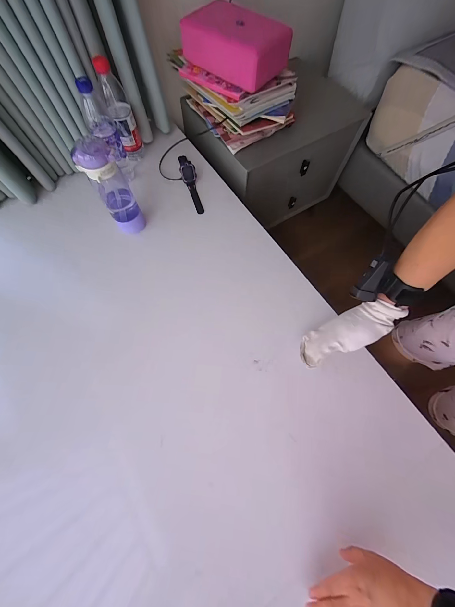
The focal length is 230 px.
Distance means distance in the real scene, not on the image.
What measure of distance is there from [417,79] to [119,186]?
34.98 inches

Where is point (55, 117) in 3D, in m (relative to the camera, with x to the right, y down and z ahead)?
(-0.414, -0.449, 0.559)

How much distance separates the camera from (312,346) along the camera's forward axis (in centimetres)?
46.1

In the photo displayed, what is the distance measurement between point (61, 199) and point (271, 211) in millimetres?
719

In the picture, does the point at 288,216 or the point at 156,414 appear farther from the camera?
the point at 156,414

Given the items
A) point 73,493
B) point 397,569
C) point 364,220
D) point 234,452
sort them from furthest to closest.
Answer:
point 234,452
point 364,220
point 73,493
point 397,569

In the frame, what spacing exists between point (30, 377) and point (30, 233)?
2.607 ft

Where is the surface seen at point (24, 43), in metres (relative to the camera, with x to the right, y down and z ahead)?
(-0.392, -0.504, 0.448)

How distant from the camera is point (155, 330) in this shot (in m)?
1.47

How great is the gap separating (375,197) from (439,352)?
0.77 meters

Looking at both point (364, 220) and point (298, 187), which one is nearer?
point (298, 187)

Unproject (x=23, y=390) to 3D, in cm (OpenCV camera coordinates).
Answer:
(-96.5, 40.9, 109.4)

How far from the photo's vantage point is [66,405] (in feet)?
3.76

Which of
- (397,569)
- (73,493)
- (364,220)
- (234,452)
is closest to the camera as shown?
(397,569)

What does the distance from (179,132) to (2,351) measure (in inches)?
49.67

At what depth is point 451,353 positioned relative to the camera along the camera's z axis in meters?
0.50

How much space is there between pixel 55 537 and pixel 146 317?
978mm

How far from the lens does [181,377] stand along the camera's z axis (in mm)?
1431

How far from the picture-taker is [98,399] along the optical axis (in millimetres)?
1231

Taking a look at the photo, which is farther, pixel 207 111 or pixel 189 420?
pixel 189 420

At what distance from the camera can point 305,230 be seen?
46.50 inches

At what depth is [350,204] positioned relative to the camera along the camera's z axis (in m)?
1.06

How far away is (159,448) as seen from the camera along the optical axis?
1.20m
